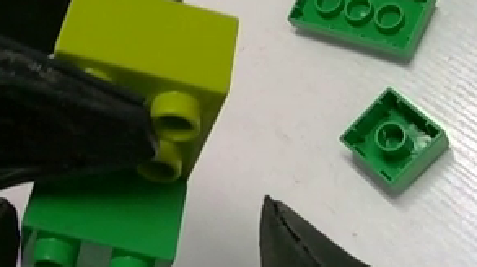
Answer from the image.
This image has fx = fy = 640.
Query: To get the yellow-green lego at x=166, y=49 onto the square green brick at x=394, y=139, is the required image direction down or up?
Result: down
Query: Is the square green brick at x=394, y=139 too wide for the robot's fingers, which open to 2.2 inches? True or false?
Result: False.
Query: To reach the yellow-green lego at x=166, y=49, does the square green brick at x=394, y=139 need to go left or right, judging by the image?
Result: left
Query: The square green brick at x=394, y=139 stays put while the yellow-green lego at x=166, y=49 is moved to it. Is that move closer to the camera or farther from the camera?
Result: farther
